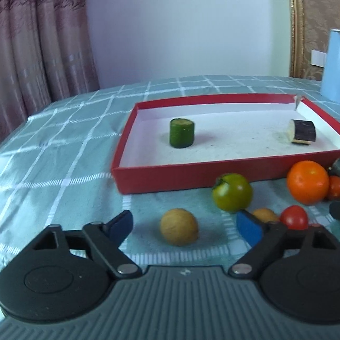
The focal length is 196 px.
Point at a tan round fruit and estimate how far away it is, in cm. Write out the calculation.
Position in the image: (179, 226)
Edge pixels: (159, 227), (198, 227)
Apparent size = 198 - 159 = 39 px
Physical size: about 2.8 cm
Depth = focal length * physical size / apparent size = 196 * 2.8 / 39 = 14.1 cm
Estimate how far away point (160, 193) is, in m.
0.19
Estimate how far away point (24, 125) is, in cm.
40.9
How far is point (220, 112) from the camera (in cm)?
33.1
